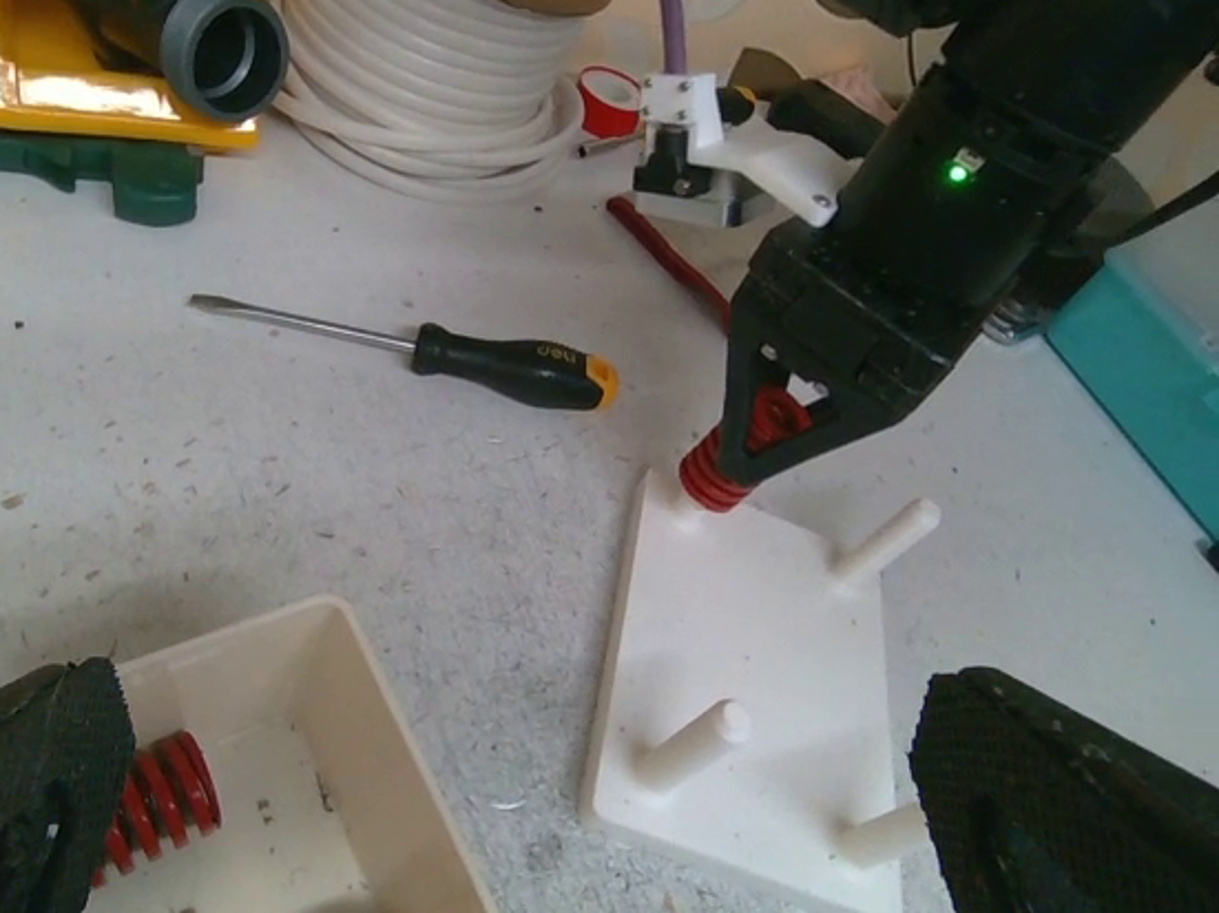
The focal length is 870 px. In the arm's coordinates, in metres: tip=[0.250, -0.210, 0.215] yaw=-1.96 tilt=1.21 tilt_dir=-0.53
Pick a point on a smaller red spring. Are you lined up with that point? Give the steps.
Smaller red spring: at (169, 792)
Spot straight below the gripper: below the picture
Error right in the picture ~ -0.046 m
Error up in the picture ~ 0.043 m
Picture right, in the arm's axes = (cos(yaw), sin(yaw)) = (cos(-1.96), sin(-1.96)) = (-0.379, -0.925)
Picture up, in the arm's axes = (-sin(yaw), cos(yaw)) = (0.925, -0.379)
Move = error right * picture right + error up * picture up = -0.046 * (-0.379, -0.925) + 0.043 * (0.925, -0.379) = (0.057, 0.026) m
Target = tip + move = (0.250, -0.210) + (0.057, 0.026) = (0.307, -0.184) m
Length of the move = sqrt(0.057**2 + 0.026**2) = 0.063 m
Lined up (within 0.02 m)? 0.063 >= 0.02, so no
